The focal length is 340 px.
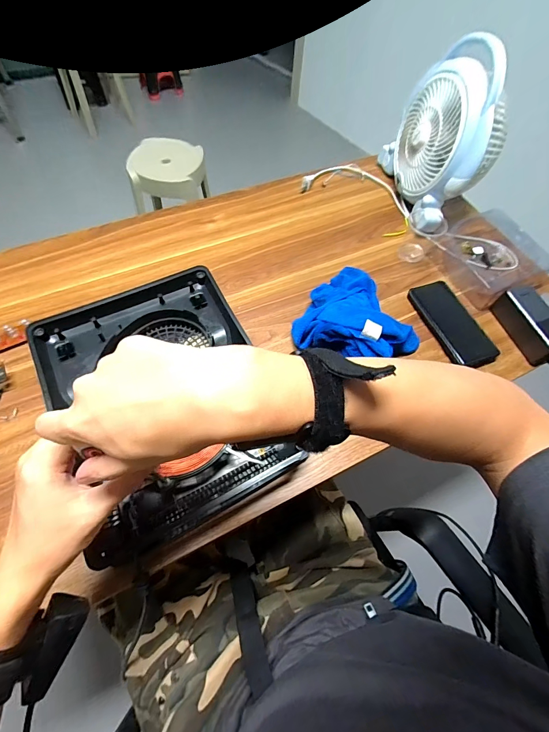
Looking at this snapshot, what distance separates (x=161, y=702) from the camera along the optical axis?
0.476 m

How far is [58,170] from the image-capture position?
7.014 feet

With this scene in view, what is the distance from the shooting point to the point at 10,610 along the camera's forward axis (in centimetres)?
24.2

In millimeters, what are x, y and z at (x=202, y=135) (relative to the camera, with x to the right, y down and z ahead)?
(-491, -1580, 2334)

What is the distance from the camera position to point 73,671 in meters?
0.726

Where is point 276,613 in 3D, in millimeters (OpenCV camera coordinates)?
(3, 368, 507)

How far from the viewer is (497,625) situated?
1.486 ft

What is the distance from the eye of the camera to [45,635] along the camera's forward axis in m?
0.278

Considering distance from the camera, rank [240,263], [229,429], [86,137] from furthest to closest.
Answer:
[86,137]
[240,263]
[229,429]

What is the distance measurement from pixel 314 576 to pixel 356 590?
0.218 ft

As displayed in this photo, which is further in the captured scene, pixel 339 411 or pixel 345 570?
pixel 345 570

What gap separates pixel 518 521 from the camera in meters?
0.241

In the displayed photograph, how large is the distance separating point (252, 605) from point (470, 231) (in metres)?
0.876

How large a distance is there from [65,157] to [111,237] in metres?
2.093

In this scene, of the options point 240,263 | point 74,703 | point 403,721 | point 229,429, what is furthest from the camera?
point 74,703

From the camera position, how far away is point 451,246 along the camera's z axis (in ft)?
2.129

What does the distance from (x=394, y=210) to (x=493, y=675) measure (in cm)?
75.1

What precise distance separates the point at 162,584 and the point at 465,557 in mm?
457

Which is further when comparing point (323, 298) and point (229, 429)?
point (323, 298)

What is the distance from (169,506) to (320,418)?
28.9cm

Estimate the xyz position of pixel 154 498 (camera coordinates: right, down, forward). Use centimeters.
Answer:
(-14.2, 15.7, 40.3)

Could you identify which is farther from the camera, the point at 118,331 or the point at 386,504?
the point at 386,504

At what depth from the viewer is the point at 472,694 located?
0.783 ft
